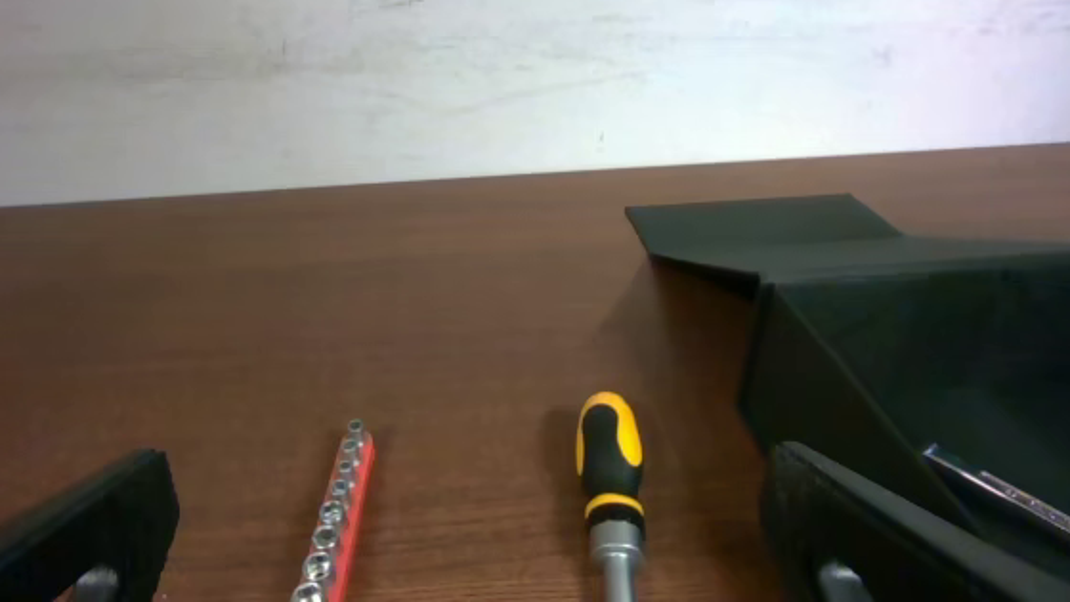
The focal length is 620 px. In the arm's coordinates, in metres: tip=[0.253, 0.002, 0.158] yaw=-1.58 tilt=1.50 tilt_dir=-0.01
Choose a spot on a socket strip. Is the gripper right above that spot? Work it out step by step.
Socket strip: at (341, 515)
Where the gripper would land: below the image
Offset right in the image ≈ -0.063 m
Offset up in the image ≈ 0.109 m
Image right, in the arm's axes = (cos(yaw), sin(yaw)) = (cos(-1.58), sin(-1.58)) = (-0.009, -1.000)
Image up, in the arm's axes = (-sin(yaw), cos(yaw)) = (1.000, -0.009)
Move = offset right · image right + offset up · image up = -0.063 · (-0.009, -1.000) + 0.109 · (1.000, -0.009) = (0.110, 0.062) m
New position = tip + move = (0.253, 0.002) + (0.110, 0.062) = (0.363, 0.064) m
Length of the move = √(0.110² + 0.062²) = 0.126 m
Lined up (within 0.02 m)? 0.126 ≥ 0.02, so no
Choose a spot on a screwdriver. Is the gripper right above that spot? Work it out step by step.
Screwdriver: at (608, 432)
Where the gripper would land: below the image
Offset right in the image ≈ 0.058 m
Offset up in the image ≈ 0.144 m
Image right, in the arm's axes = (cos(yaw), sin(yaw)) = (cos(-1.58), sin(-1.58)) = (-0.009, -1.000)
Image up, in the arm's axes = (-sin(yaw), cos(yaw)) = (1.000, -0.009)
Move = offset right · image right + offset up · image up = 0.058 · (-0.009, -1.000) + 0.144 · (1.000, -0.009) = (0.143, -0.059) m
New position = tip + move = (0.253, 0.002) + (0.143, -0.059) = (0.396, -0.057) m
Length of the move = √(0.143² + (-0.059)²) = 0.155 m
Lined up (within 0.02 m)? 0.155 ≥ 0.02, so no
